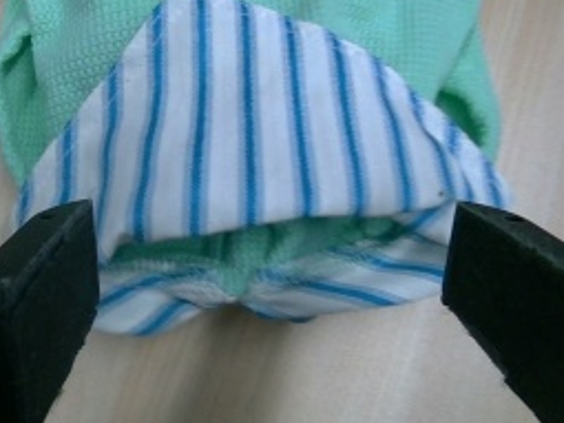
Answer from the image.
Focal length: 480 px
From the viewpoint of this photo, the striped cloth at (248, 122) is 12.8 cm away.
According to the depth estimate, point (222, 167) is 12.3 cm from the camera.
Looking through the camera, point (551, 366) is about 7.7 cm away.
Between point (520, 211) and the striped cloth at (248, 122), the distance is 11.1 cm.
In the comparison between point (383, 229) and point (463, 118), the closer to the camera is point (383, 229).
